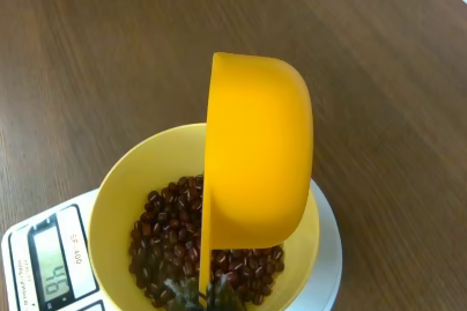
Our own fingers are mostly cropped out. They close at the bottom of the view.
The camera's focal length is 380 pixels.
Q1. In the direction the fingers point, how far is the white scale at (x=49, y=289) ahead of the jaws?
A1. 0.116 m

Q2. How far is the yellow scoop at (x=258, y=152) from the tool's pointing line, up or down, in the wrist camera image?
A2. 0.032 m up

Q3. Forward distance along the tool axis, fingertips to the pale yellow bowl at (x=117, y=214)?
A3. 0.110 m

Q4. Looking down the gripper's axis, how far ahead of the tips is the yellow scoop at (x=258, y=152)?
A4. 0.020 m

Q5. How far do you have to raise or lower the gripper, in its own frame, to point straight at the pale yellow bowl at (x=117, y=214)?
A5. 0.046 m down

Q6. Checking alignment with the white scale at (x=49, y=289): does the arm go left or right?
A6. Left

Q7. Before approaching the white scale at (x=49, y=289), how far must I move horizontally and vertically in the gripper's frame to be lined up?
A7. 0.108 m to the left, 0.108 m down

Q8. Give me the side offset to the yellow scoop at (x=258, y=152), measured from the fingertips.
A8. 0.012 m to the right

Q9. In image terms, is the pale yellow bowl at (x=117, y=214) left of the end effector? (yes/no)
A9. Yes

